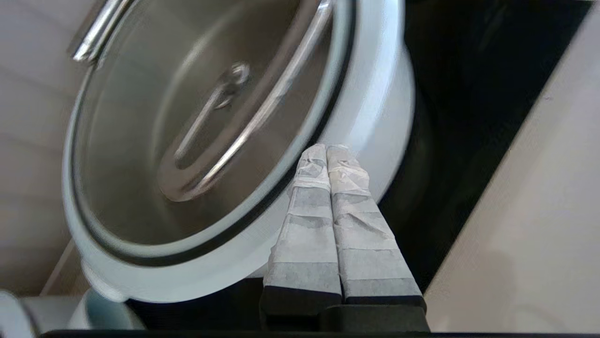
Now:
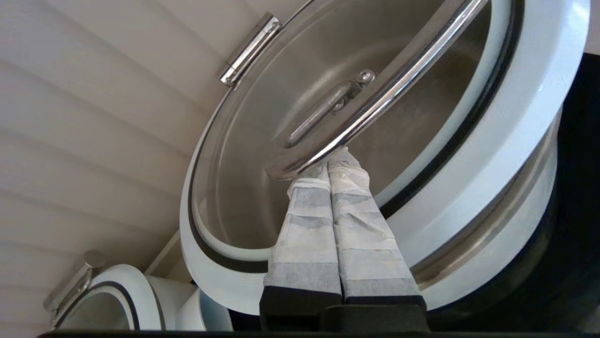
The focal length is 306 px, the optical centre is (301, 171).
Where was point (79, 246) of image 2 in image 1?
out of view
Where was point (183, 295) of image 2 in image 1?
[76, 307]
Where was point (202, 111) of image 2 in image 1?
[66, 98]
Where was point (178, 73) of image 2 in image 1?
[16, 55]
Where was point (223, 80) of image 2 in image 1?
[77, 58]
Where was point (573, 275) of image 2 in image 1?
[435, 193]
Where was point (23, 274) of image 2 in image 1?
out of view
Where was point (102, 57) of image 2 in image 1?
out of view
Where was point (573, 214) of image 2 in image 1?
[431, 139]
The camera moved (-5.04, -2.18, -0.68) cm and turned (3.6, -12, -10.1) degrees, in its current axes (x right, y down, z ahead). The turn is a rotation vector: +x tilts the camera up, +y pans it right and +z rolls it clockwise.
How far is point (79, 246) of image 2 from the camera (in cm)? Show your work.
Match in image 1: out of view, so can't triangulate
Estimated depth ~ 47.4 cm
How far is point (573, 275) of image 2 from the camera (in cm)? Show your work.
Match in image 1: (435, 193)
Lens distortion: small
With the camera's turn undone = (435, 193) rotated by (-3.6, 12, 10.1) degrees = (513, 249)
Parallax in x = 513 - 573 = -60 px
Pixels from centre = 513 - 301 = 212 px
Depth = (focal length * move right - pixels from centre * move ahead) / parallax = (306 * (-5.04) - 212 * (-0.68)) / (-60) = (-1542.24 - (-144.16)) / (-60) = -1398.08 / (-60) = 23.3 cm
